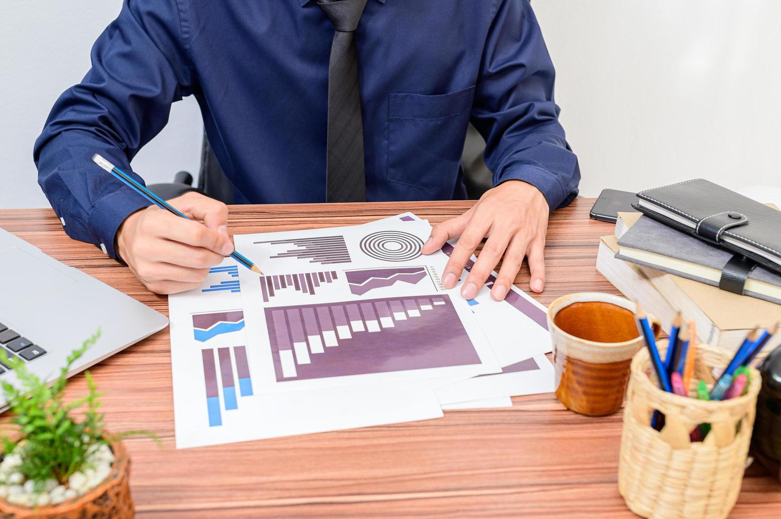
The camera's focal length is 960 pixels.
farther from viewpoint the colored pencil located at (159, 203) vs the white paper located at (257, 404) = colored pencil
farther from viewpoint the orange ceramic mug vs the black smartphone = black smartphone
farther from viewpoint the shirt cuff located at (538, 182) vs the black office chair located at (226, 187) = black office chair
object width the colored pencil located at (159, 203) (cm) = 0.6
